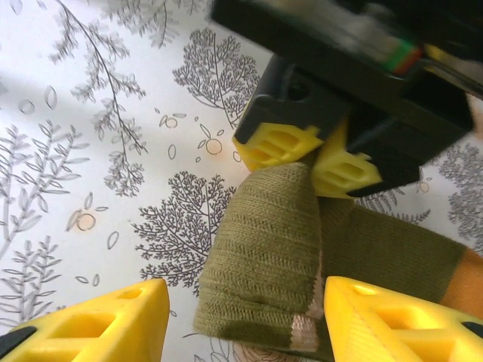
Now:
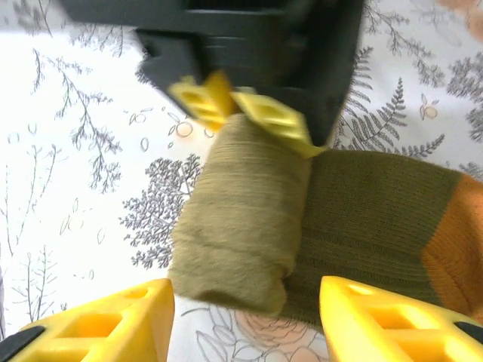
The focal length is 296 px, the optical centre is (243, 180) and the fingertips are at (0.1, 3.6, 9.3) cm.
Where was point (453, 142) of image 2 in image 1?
[436, 218]
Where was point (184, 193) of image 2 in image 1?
[204, 214]
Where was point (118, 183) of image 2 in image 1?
[139, 188]
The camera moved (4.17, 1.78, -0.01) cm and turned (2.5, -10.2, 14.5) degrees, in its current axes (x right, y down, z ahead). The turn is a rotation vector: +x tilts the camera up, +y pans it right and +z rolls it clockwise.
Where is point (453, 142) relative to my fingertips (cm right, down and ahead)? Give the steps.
In image 1: (436, 218)
Lens distortion: small
Corrected for the turn = (436, 218) rotated by (-2.5, 10.2, -14.5) degrees = (528, 173)
Parallax in x = 528 - 453 = 75 px
Pixels from centre = 528 - 243 = 285 px
Depth = (focal length × move right - pixels from centre × move ahead) / parallax = (296 × 4.17 - 285 × (-0.01)) / 75 = (1234.32 - (-2.85)) / 75 = 1237.17 / 75 = 16.5 cm
Right of the camera ≈ 11.9 cm
Down from the camera ≈ -2.1 cm
From the fingertips = (right, down, depth) - fingertips = (11.9, -2.1, 16.5) - (0.1, 3.6, 9.3) = (11.8, -5.7, 7.2) cm
Is that point where the fingertips would close? no
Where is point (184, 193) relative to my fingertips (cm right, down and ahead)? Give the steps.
In image 1: (204, 214)
Lens distortion: small
Corrected for the turn = (204, 214) rotated by (-2.5, 10.2, -14.5) degrees = (268, 229)
Parallax in x = 268 - 184 = 84 px
Pixels from centre = 268 - 243 = 25 px
Depth = (focal length × move right - pixels from centre × move ahead) / parallax = (296 × 4.17 - 25 × (-0.01)) / 84 = (1234.32 - (-0.25)) / 84 = 1234.57 / 84 = 14.7 cm
Right of the camera = (x - centre x) × depth / focal length = (184 - 243) × 14.7 / 296 = -2.9 cm
Down from the camera = (y - centre y) × depth / focal length = (193 - 180) × 14.7 / 296 = 0.6 cm
From the fingertips = (right, down, depth) - fingertips = (-2.9, 0.6, 14.7) - (0.1, 3.6, 9.3) = (-3.0, -3.0, 5.4) cm
Is that point where the fingertips would close? no
